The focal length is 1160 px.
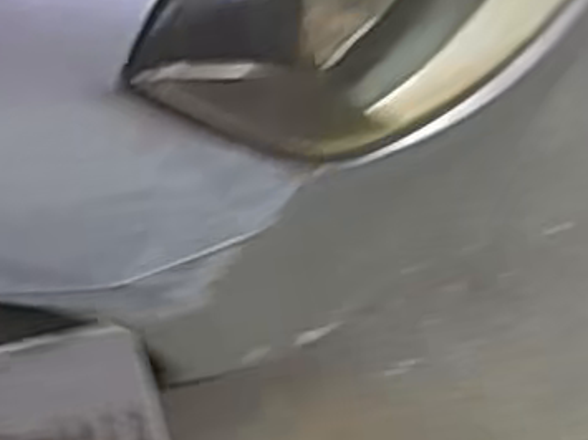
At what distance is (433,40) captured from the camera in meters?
0.77

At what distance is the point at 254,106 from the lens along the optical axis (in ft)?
2.12

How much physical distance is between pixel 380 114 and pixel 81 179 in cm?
19.7

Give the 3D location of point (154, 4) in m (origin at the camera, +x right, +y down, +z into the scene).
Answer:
(-0.068, -0.104, 0.571)

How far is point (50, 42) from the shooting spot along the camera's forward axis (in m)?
0.56

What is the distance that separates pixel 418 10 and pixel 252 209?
0.19m

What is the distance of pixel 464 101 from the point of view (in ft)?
2.48

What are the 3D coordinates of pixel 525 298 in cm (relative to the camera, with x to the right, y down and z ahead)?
(26.3, 9.1, 135.0)

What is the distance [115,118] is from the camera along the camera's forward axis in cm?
60.3

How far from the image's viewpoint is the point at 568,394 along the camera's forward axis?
1.31 metres

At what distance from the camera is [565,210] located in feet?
4.55

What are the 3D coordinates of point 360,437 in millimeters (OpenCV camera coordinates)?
(73, 242, 1288)

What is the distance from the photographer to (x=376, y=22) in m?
0.79

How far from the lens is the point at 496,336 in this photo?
133.3 cm

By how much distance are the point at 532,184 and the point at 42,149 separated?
88.6cm
